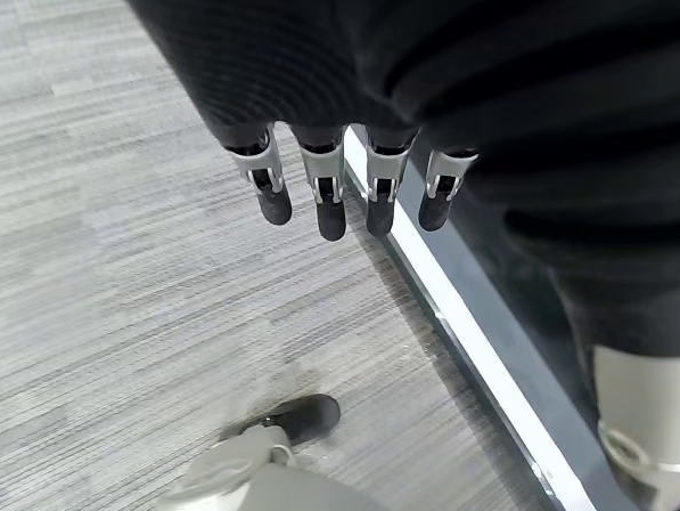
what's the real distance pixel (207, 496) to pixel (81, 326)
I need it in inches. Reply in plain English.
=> A string stretched from pixel (207, 496) to pixel (81, 326) would measure 17.1 in.
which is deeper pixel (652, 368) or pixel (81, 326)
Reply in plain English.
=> Between pixel (652, 368) and pixel (81, 326), the greater distance from the camera belongs to pixel (81, 326).
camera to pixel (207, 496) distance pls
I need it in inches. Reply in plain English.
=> In this image, the depth of pixel (207, 496) is roughly 8.7 in.
